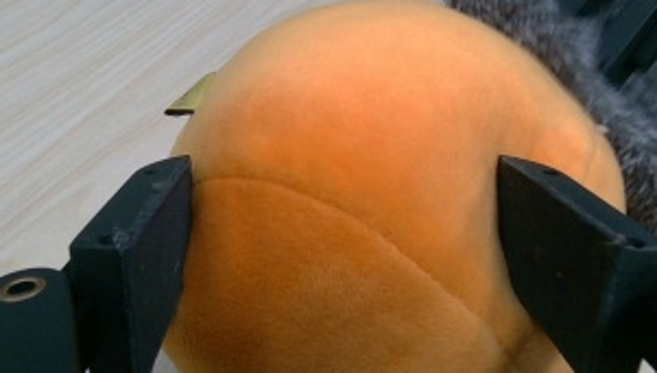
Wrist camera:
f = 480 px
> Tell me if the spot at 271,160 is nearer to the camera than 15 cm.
Yes
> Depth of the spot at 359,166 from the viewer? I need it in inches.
3.2 in.
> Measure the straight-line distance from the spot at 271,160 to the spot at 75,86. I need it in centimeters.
approx 19.5 cm
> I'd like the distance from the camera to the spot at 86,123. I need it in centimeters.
I'd say 21.6 cm.
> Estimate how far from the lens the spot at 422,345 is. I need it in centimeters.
Around 8.4 cm.
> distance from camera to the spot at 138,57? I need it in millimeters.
The depth is 249 mm.
